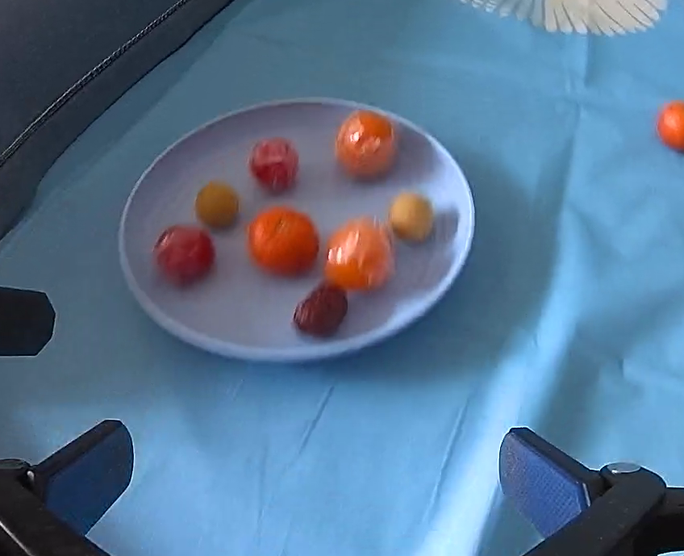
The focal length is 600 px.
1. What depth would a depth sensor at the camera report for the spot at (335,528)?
Looks like 249 mm.
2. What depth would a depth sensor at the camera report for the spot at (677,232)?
Looks like 340 mm.
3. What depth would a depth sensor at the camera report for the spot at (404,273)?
Looks like 321 mm.
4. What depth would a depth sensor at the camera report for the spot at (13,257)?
Looks like 331 mm.
